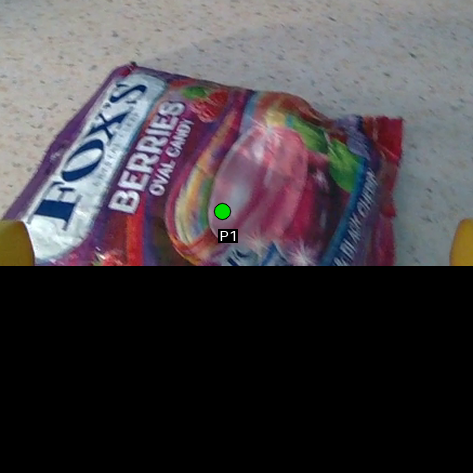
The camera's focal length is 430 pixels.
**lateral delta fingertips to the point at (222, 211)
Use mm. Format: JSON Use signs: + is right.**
{"right_mm": -6}

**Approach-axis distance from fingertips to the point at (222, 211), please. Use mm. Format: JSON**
{"result_mm": 45}

